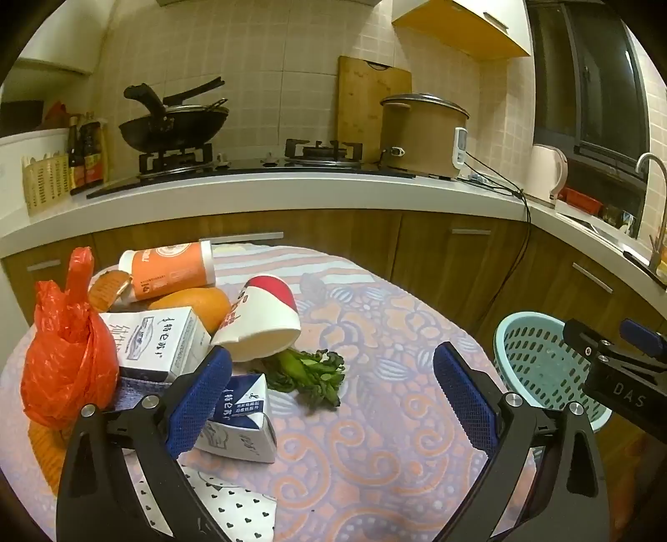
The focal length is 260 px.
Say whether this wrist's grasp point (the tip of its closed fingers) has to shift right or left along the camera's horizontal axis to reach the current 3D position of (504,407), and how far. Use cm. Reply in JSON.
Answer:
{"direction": "right", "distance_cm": 5.3}

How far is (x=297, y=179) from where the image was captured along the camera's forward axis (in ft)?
1.220

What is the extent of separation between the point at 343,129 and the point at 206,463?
966 mm

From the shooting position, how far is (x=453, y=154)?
0.587 metres

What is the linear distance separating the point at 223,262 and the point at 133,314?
0.191 metres

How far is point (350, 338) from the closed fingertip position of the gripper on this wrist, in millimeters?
108

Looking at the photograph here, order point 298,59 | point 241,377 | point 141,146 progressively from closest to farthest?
point 241,377 → point 141,146 → point 298,59

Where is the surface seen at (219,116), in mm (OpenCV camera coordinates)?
(-282, -395, 499)

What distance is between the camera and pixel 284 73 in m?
0.702

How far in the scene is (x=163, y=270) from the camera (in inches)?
9.27

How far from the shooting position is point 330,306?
0.898 feet

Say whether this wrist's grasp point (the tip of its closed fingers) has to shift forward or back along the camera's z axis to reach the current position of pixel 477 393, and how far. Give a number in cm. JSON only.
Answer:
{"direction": "back", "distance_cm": 6.2}

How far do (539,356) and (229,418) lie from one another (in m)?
0.553

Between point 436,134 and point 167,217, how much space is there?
0.644 metres

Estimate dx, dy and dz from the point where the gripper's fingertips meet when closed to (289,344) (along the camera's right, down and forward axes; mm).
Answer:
(-31, 14, 46)

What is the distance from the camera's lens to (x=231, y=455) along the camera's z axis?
122 mm

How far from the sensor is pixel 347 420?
0.536ft

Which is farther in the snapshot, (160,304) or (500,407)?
(160,304)

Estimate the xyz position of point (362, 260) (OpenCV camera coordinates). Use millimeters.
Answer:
(57, -30, 496)

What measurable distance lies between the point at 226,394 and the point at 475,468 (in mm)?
174

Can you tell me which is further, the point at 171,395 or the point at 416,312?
the point at 416,312

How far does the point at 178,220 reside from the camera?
349mm

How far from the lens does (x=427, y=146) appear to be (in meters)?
0.584

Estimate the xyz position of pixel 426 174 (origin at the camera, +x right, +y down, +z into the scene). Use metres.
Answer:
(0.254, -0.278, 0.626)

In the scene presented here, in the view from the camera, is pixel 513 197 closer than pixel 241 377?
No

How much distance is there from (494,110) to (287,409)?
54.37 inches

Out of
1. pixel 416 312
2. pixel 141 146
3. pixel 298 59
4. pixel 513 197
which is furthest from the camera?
pixel 298 59
